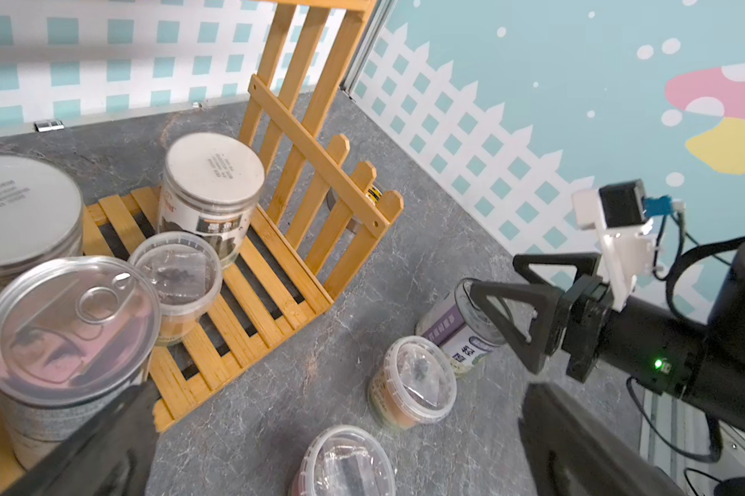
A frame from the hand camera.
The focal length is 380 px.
Question: how much further does the gripper need to advance to be level with the pull-tab tin can at pixel (69,329)
[A] 3.1 inches [B] 2.0 inches [C] 1.3 inches
Answer: A

Question: How much farther forward along the gripper's pointing direction is the purple-labelled tin can at pixel (456,334) than the fingertips?
[A] 5.9 inches [B] 9.2 inches [C] 3.8 inches [D] 2.5 inches
Answer: B

Question: Would you say the purple-labelled tin can at pixel (456,334) is left or right of the gripper?
[A] left [B] right
Answer: B

